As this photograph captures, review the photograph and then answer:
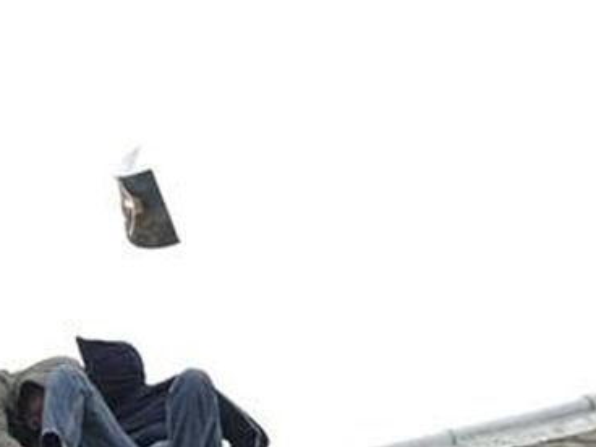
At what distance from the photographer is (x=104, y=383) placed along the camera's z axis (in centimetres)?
3479

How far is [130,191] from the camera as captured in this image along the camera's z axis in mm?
35426

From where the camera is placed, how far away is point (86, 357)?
34.9m

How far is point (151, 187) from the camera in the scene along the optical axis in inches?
1395

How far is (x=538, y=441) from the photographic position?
34904 mm

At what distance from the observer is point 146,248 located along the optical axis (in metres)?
35.4
